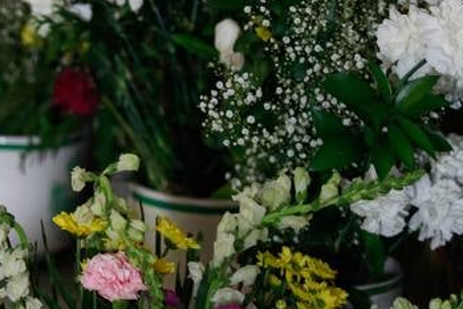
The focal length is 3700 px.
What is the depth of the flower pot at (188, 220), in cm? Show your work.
Endpoints: (130, 190), (231, 206)
Physical span ≈ 10.3 cm
Apparent span = sqrt((231 - 130)^2 + (206 - 190)^2) = 102 px
Distance = focal length * physical span / apparent span = 3700 * 10.3 / 102 = 373.6 cm
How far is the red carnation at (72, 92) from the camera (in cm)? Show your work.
Endpoints: (75, 67), (75, 116)
Physical span ≈ 5.1 cm
Apparent span = 116 - 67 = 49 px
Distance = focal length * physical span / apparent span = 3700 * 5.1 / 49 = 385.1 cm
